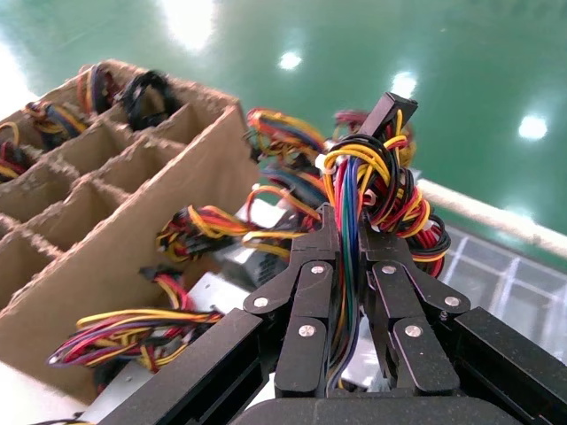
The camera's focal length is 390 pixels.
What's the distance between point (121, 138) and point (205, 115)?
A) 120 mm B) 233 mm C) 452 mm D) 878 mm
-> A) 120 mm
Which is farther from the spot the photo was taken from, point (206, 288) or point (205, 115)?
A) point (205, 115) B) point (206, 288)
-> A) point (205, 115)
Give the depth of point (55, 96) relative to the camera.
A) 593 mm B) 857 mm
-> A) 593 mm
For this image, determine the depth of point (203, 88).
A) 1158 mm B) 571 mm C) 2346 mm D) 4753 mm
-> B) 571 mm
